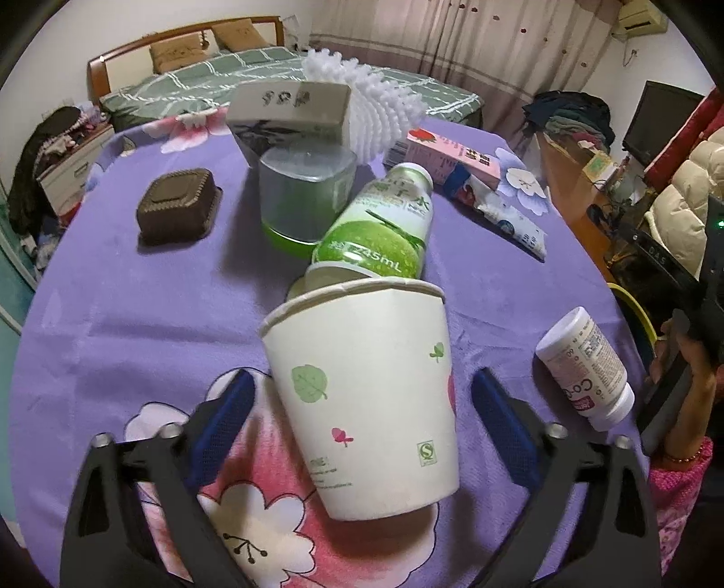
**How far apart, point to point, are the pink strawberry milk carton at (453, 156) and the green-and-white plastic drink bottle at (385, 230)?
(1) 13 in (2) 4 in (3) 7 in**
3

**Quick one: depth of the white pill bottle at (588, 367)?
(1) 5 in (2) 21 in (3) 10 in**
1

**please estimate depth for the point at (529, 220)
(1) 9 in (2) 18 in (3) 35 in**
1

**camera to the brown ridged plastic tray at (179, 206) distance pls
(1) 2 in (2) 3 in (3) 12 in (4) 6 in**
4

